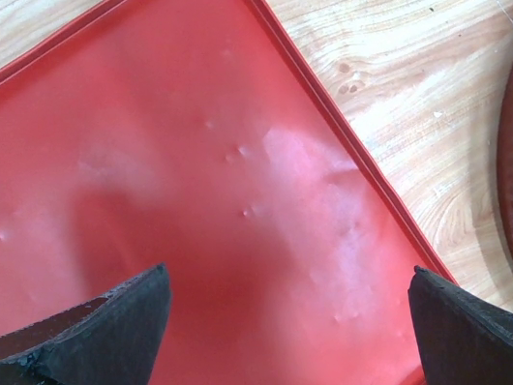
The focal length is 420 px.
Q1. How far away from the fingertips is the red tray at pixel <156, 145>? Report lengths in millimeters.
A1. About 91 mm straight-line.

